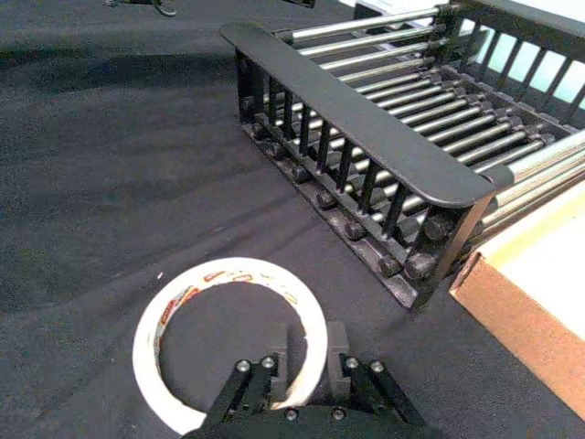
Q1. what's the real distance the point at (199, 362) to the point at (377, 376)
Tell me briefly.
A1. Around 8.6 cm.

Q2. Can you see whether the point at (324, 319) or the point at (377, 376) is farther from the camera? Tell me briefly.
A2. The farther one is the point at (324, 319).

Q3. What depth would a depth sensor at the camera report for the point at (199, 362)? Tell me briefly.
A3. 17.8 cm from the camera.

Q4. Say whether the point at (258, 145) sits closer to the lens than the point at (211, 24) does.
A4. yes

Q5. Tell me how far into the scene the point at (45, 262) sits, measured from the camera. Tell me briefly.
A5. It's 21.5 cm away.

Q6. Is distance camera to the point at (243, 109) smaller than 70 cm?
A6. yes

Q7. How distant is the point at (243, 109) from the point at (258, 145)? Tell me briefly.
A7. Just about 3.8 cm.

